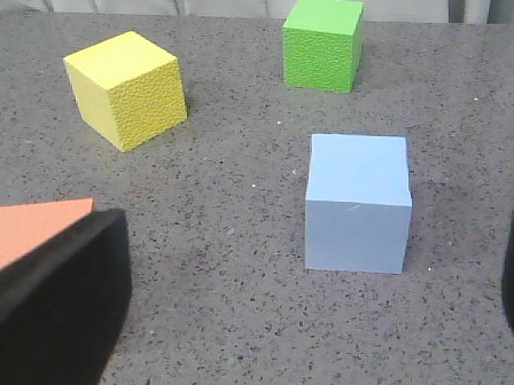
Were the photo printed and hung upside down on a wall, which of the pale blue block located at (x=357, y=196) or the green cube located at (x=321, y=30) would be seen nearer the floor? the green cube
Would panning the wrist camera slightly left bring the pale blue block located at (x=357, y=196) nearer the image centre? no
Does the pale blue block located at (x=357, y=196) fail to be nearer the camera than the green cube located at (x=321, y=30)? no
